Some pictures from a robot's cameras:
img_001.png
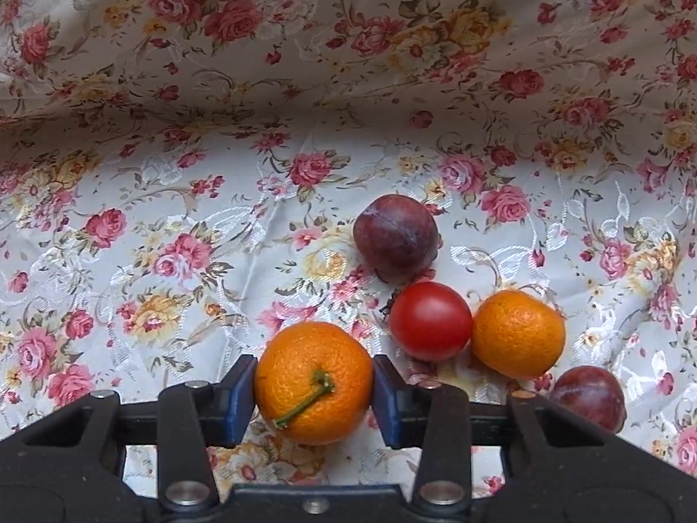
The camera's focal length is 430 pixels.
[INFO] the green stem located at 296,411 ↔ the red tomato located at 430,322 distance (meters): 0.075
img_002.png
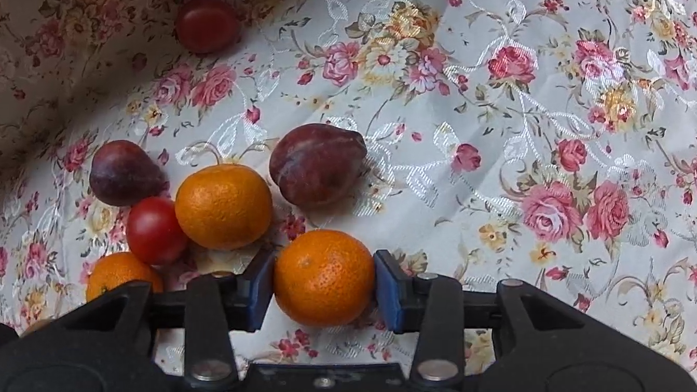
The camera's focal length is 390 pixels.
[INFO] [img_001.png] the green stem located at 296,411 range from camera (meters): 0.124
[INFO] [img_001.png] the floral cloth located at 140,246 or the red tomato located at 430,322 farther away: floral cloth
